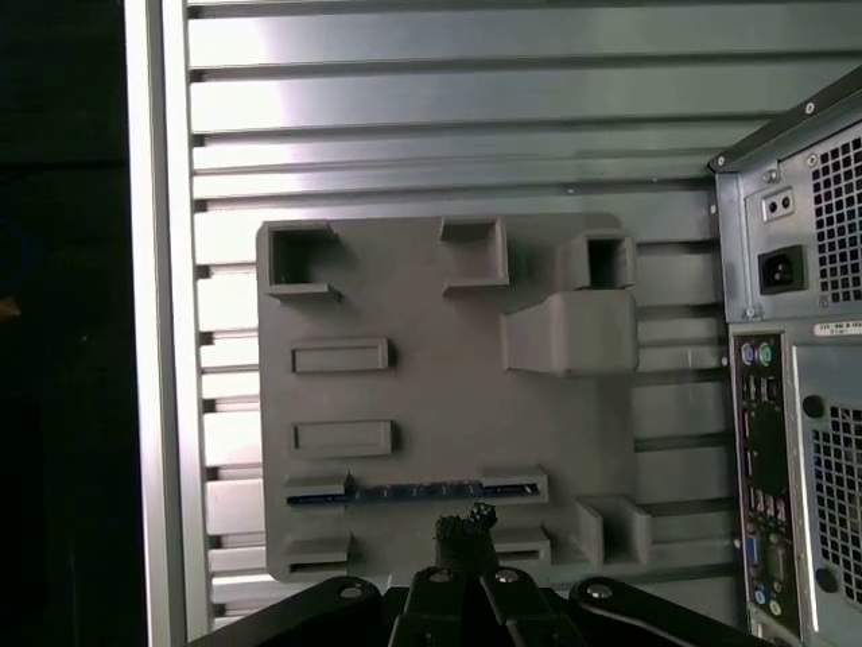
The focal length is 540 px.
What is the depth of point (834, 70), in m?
0.338
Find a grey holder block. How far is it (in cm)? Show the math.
Position in the image: (579, 333)
Endpoints: (566, 293), (572, 375)
Size in pixels = sqrt((572 - 566)**2 + (375 - 293)**2) = 82 px
Real size ~ 2.7 cm
Depth = focal length * real size / size in pixels = 540 * 2.7 / 82 = 17.8 cm
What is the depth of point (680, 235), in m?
0.327
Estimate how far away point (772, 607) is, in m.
0.286
